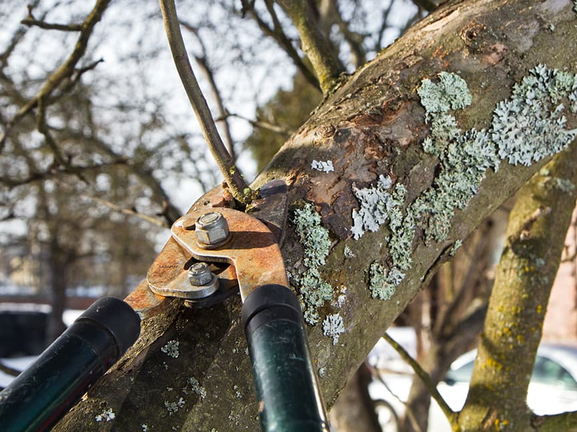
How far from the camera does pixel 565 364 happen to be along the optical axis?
744 centimetres

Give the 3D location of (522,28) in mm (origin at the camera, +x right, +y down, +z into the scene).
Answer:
(452, -363, 1227)

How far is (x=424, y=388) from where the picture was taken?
4057 millimetres

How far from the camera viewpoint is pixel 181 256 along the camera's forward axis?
1.13 meters

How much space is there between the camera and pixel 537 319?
6.24 feet

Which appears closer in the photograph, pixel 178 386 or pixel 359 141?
pixel 178 386

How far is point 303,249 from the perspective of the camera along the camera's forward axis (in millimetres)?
1069

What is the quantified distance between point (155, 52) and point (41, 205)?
674 cm

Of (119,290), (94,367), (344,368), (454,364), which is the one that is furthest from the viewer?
(119,290)

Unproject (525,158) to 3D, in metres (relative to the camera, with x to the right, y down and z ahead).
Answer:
(0.47, -0.11, 1.26)

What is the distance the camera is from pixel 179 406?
94 centimetres

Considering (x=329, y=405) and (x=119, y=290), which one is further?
(x=119, y=290)

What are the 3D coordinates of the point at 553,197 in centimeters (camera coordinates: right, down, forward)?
(85, -6, 203)

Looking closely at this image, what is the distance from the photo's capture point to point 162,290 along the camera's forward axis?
3.41 feet

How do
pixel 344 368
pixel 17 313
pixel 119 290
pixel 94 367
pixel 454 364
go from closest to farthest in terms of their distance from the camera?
pixel 94 367 < pixel 344 368 < pixel 454 364 < pixel 17 313 < pixel 119 290

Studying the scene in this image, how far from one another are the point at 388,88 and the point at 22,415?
2.67 feet

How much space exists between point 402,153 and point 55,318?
12.3 metres

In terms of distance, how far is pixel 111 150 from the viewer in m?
5.25

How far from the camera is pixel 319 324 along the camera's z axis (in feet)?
3.46

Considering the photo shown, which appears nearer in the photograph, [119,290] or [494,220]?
[494,220]

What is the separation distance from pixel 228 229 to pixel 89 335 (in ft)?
0.93

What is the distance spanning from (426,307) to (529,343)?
609 centimetres

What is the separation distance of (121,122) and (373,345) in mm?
7754
